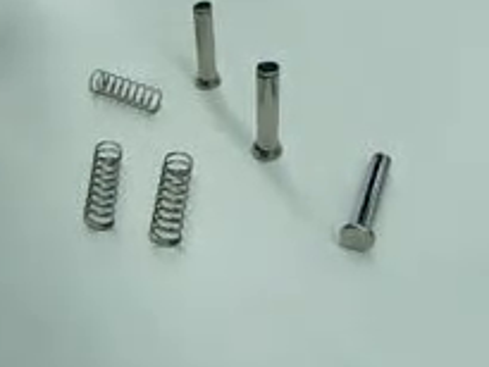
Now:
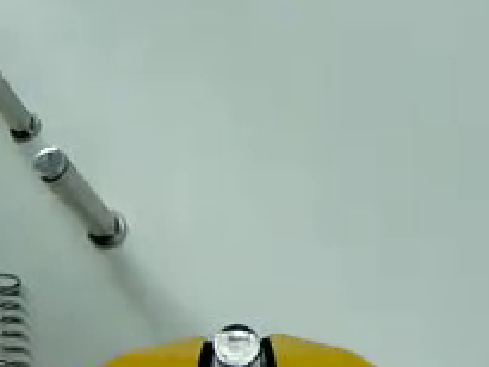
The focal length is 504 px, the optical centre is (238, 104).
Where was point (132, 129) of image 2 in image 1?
[292, 98]
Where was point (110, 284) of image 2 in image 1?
[265, 182]
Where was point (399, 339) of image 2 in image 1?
[467, 252]
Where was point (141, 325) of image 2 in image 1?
[285, 210]
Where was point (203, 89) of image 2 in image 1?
[346, 86]
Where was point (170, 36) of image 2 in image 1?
[324, 52]
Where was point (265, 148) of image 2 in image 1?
[387, 127]
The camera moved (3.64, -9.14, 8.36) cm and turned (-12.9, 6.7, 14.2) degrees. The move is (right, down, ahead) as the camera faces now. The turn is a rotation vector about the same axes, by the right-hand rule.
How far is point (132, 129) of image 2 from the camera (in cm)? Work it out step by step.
In image 1: (292, 98)
Lens distortion: small
Corrected for the turn = (292, 98) rotated by (12.9, -6.7, -14.2) degrees = (216, -23)
Disparity in y = -23 - 129 = -152 px
Pixels from centre = -23 - 104 = -127 px
Depth = (focal length × move down - pixels from centre × move ahead) / disparity = (504 × (-9.14) - (-127) × 8.36) / (-152) = (-4606.56 - (-1061.72)) / (-152) = -3544.84 / (-152) = 23.3 cm
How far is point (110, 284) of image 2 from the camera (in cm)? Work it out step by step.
In image 1: (265, 182)
Lens distortion: too large to triangulate
Depth ≈ 18.8 cm
